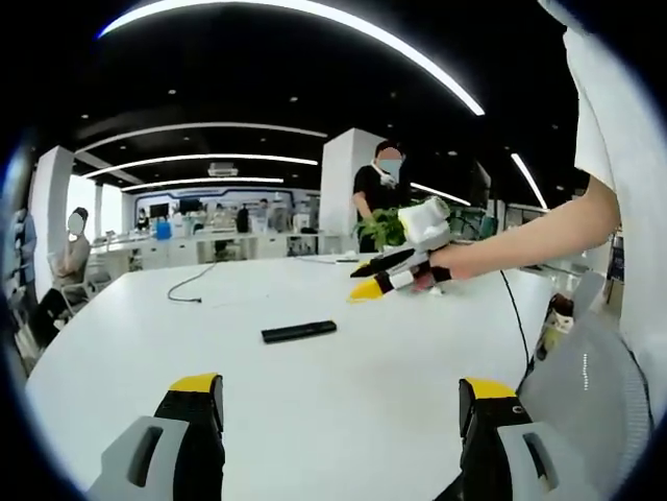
distance from camera to the large white table at (313, 387)? Tell me briefly.
=> Its depth is about 1 foot.
i need the depth for the green plant at (384, 224)
Tell me briefly.
=> I'd say 3 feet.
Need depth of the white pillar at (339, 188) from the camera. Tell me briefly.
=> 10 feet or so.
Hey, which is nearer the camera, the surface at (268, 194) or the surface at (248, 232)? Tell me briefly.
=> The surface at (248, 232) is in front.
